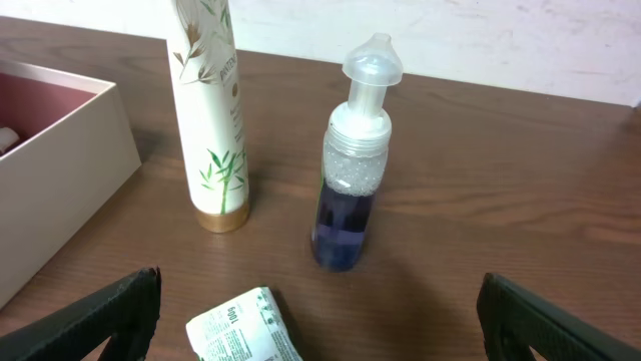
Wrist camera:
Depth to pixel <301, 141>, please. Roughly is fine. Close to 40 cm.
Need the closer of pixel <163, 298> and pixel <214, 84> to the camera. Pixel <214, 84> is nearer the lens.
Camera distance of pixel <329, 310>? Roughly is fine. Maybe 25 cm.
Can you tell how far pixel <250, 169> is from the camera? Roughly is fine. 35 cm.
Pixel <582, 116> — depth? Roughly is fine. 54 cm, roughly.
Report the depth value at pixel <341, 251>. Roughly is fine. The depth is 25 cm.
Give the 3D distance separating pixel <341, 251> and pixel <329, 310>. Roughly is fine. About 5 cm, straight-line.
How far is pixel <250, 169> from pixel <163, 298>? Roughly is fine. 16 cm
